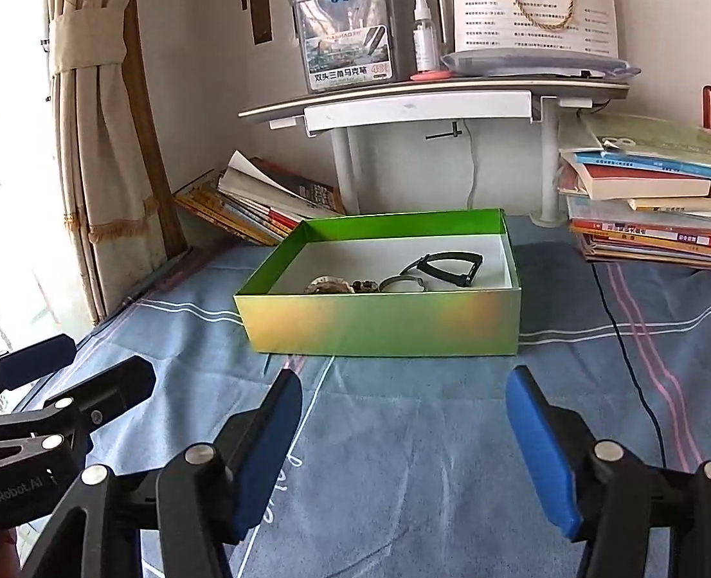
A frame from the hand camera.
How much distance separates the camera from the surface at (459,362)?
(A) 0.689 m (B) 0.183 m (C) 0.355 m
(C) 0.355 m

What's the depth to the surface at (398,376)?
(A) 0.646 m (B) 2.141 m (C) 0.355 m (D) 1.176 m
(C) 0.355 m

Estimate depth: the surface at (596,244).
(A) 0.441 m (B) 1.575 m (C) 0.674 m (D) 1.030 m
(A) 0.441 m

